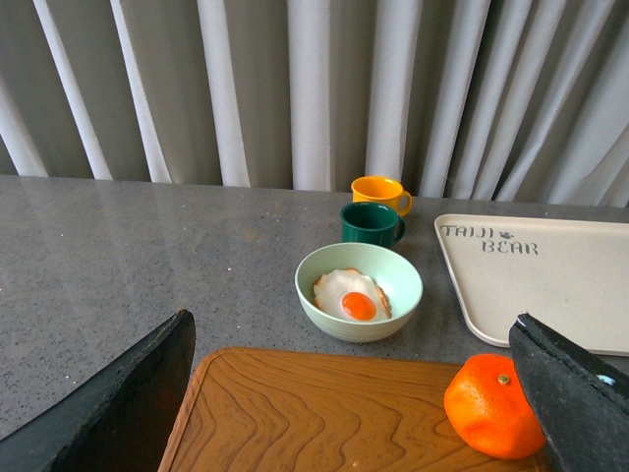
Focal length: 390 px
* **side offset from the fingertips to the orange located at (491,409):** Right: 115 mm
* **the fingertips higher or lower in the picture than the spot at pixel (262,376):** Higher
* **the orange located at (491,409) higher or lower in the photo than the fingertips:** Lower
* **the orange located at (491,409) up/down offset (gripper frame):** Down: 166 mm
